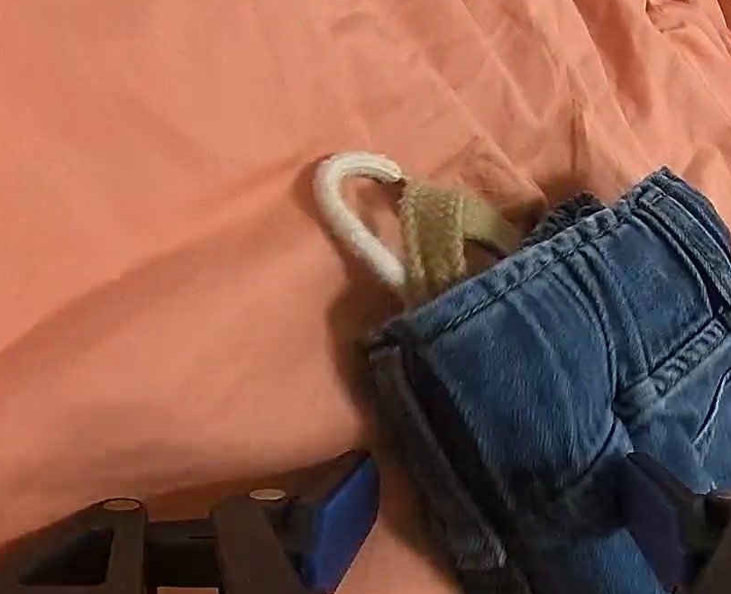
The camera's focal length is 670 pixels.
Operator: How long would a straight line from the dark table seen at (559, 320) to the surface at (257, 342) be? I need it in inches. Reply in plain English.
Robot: There isn't a dark table in this view.
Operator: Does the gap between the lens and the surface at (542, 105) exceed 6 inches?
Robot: Yes.
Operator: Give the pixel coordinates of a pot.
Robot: I don't see a pot.
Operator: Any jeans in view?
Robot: Yes.
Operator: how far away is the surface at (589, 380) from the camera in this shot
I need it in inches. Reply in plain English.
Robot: Maybe 5.4 inches.
